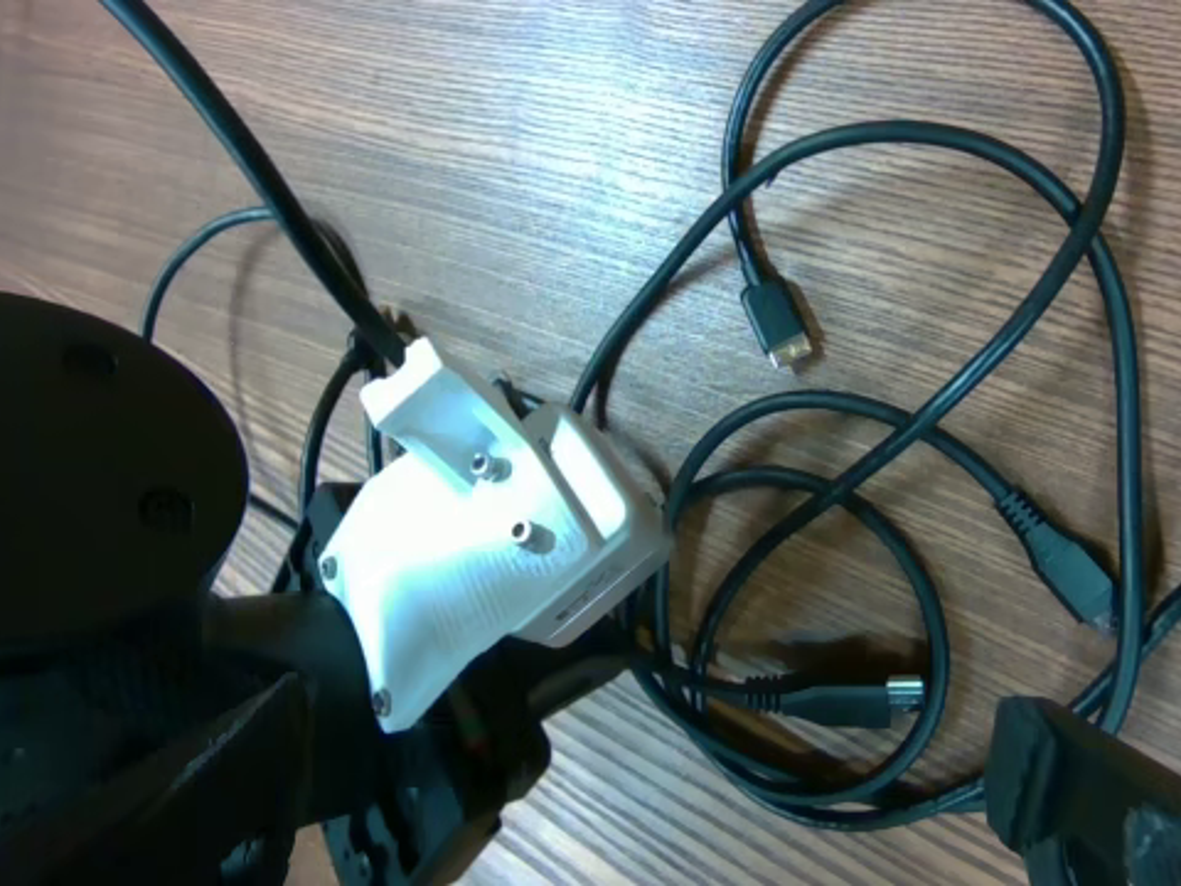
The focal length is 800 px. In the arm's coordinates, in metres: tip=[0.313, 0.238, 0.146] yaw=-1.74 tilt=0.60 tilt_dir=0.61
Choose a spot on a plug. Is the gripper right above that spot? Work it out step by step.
Plug: at (1066, 564)
Spot straight below the gripper: (891, 554)
Gap right in the image ~ 0.046 m
Gap up in the image ~ 0.001 m
Image right, in the arm's axes = (cos(yaw), sin(yaw)) = (cos(-1.74), sin(-1.74)) = (-0.168, -0.986)
Image up, in the arm's axes = (-sin(yaw), cos(yaw)) = (0.986, -0.168)
Move = gap right * image right + gap up * image up = 0.046 * (-0.168, -0.986) + 0.001 * (0.986, -0.168) = (-0.007, -0.046) m
New position = tip + move = (0.313, 0.238) + (-0.007, -0.046) = (0.306, 0.192) m
Length of the move = sqrt((-0.007)**2 + (-0.046)**2) = 0.047 m
Lined up (within 0.02 m)? 0.047 >= 0.02, so no
